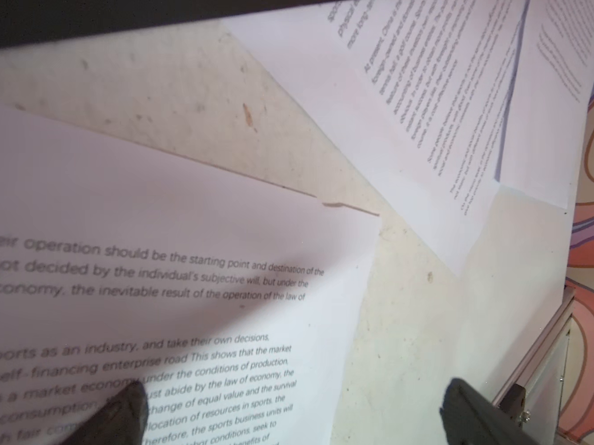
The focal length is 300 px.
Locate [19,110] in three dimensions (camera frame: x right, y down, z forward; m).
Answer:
(-0.066, -0.025, 0.070)

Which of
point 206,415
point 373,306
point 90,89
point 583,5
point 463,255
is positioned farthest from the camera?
point 583,5

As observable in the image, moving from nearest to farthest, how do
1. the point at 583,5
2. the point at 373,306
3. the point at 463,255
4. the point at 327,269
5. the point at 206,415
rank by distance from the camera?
the point at 206,415 < the point at 327,269 < the point at 373,306 < the point at 463,255 < the point at 583,5

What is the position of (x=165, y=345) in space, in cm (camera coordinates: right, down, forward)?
(-4.4, 3.9, 9.8)

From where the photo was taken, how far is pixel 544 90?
10.07 inches

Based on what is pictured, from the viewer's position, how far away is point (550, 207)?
31.7cm

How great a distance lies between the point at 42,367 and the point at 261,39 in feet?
0.373

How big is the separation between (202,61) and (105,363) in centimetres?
9.1

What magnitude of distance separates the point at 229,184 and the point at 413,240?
0.119 metres

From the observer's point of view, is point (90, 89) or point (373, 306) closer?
point (90, 89)

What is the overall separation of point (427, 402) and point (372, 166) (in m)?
0.175

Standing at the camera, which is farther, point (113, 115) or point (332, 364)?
point (332, 364)

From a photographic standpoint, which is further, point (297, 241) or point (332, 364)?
point (332, 364)

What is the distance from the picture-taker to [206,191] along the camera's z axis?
9.9 centimetres

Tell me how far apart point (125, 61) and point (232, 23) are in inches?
1.39

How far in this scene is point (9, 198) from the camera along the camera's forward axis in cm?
7.1

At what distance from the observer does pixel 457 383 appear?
0.090m

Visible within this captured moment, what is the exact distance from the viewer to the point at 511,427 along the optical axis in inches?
2.84

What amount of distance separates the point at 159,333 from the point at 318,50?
11.2cm

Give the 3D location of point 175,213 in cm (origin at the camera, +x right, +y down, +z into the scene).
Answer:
(-3.9, -0.3, 9.4)

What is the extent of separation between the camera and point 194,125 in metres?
0.094

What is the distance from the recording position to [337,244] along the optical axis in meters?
0.139

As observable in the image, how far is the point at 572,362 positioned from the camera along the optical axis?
487 millimetres
